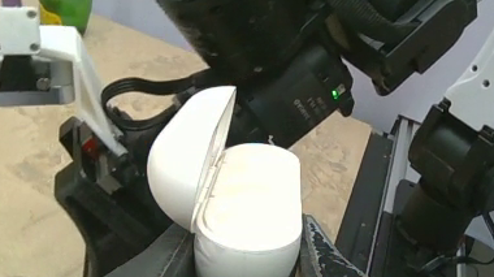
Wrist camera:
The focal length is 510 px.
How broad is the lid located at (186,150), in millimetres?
17 mm.
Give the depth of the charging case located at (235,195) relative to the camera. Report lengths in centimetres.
12.4 cm.
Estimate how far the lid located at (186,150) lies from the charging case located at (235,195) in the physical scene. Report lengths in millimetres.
17 mm.
